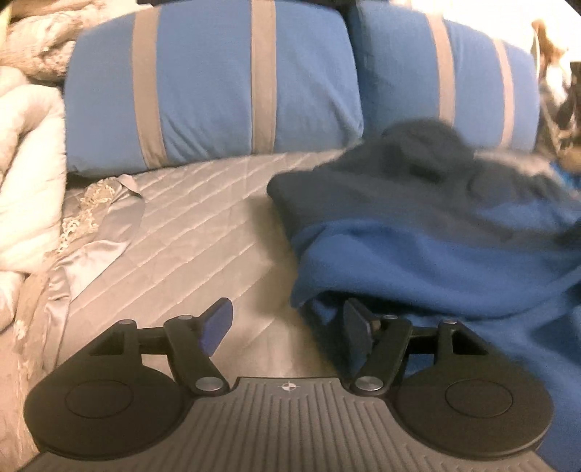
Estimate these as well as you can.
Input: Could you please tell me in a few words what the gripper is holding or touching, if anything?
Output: A piece of blue fabric
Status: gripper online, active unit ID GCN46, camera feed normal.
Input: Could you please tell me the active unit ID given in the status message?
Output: The active unit ID is GCN46.
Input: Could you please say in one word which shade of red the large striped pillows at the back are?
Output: Blue
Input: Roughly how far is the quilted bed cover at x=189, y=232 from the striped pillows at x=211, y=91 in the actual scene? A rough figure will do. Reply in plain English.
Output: I'd say 23 cm.
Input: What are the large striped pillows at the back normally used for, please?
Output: They are normally used for resting the head or supporting the back.
